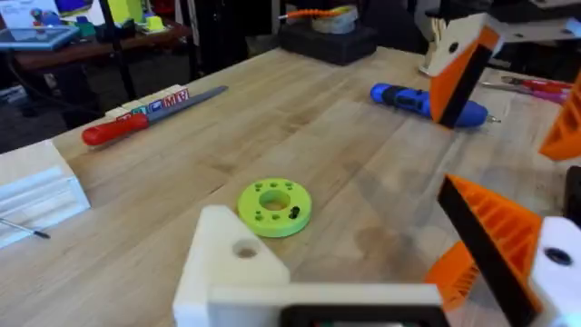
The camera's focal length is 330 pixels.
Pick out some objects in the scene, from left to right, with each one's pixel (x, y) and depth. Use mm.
1. blue tablet: [43, 38], 1270 mm
2. lime green plastic disc: [271, 207], 411 mm
3. black plastic box: [300, 38], 863 mm
4. blue electric screwdriver: [473, 114], 551 mm

